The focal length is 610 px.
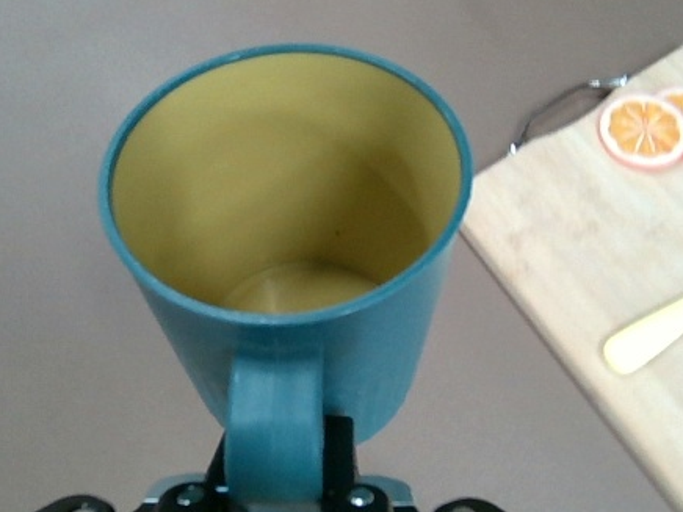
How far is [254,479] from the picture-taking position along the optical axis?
0.357 ft

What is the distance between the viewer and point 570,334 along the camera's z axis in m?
0.377

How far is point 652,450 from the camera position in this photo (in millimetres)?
357

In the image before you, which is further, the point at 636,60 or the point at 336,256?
the point at 636,60

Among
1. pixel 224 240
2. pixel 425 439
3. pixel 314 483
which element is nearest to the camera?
pixel 314 483

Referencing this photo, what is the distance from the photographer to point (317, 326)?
106 millimetres

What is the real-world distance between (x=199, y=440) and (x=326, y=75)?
0.278 m

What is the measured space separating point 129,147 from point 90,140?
33.1 cm

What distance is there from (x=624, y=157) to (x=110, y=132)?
358 millimetres

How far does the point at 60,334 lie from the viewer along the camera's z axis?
38.2 cm

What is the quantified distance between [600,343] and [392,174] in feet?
0.882

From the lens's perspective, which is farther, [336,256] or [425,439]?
[425,439]

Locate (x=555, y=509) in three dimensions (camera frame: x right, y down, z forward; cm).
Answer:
(12.5, 14.9, 35.9)

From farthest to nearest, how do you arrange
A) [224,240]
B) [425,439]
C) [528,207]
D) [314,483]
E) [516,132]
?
[516,132] > [528,207] > [425,439] > [224,240] > [314,483]

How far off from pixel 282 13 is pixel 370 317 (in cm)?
41.4

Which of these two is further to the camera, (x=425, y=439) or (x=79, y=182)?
(x=79, y=182)

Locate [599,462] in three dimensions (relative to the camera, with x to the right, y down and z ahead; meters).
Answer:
(0.154, 0.124, 0.368)

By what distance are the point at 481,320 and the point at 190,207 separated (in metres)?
0.272

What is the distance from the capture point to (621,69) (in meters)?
0.460

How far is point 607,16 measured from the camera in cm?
47.7

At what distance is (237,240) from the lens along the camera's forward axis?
18.7 centimetres

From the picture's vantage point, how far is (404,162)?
0.511 ft

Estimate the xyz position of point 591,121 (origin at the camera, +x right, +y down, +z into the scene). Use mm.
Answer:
(175, -94, 426)
